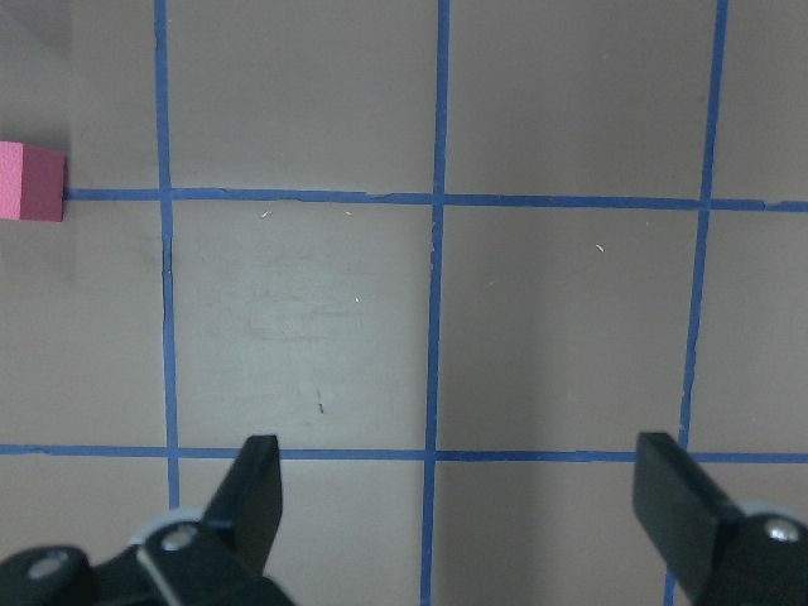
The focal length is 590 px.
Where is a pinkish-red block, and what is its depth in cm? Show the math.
Position in the image: (32, 171)
Edge pixels: (29, 219), (33, 147)
Size in the image = √((33 − 29)² + (219 − 147)²) = 72 px
Actual size ≈ 5.7 cm
Distance from the camera = focal length × actual size / size in the image = 590 × 5.7 / 72 = 46.7 cm
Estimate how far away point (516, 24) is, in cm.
50.5
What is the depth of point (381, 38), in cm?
50.4
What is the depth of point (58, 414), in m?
0.540
